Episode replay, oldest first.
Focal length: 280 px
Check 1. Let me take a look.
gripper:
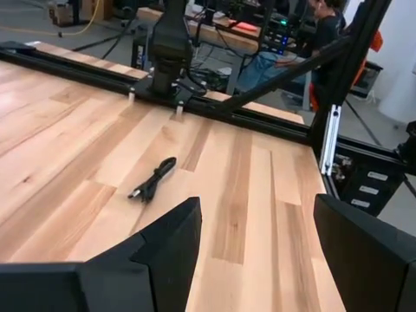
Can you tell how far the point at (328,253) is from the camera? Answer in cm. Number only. 8.9
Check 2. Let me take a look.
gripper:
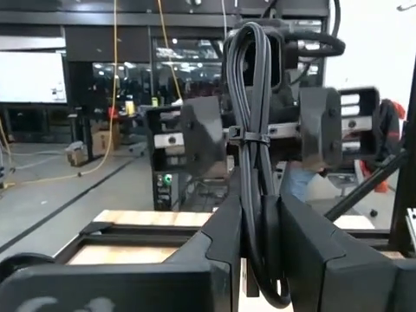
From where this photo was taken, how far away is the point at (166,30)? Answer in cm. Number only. 427.0
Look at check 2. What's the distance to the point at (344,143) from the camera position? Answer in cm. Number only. 21.9
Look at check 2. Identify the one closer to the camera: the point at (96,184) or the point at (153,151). point at (153,151)
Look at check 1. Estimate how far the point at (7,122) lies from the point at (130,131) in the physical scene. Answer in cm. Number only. 18.1
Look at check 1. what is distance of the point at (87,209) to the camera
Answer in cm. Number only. 34.2
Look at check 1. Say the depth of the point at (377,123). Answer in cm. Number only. 367.4
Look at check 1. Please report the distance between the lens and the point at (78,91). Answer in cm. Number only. 60.5
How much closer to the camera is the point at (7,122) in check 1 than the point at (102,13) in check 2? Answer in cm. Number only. 386.5
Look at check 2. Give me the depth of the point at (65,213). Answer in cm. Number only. 281.2
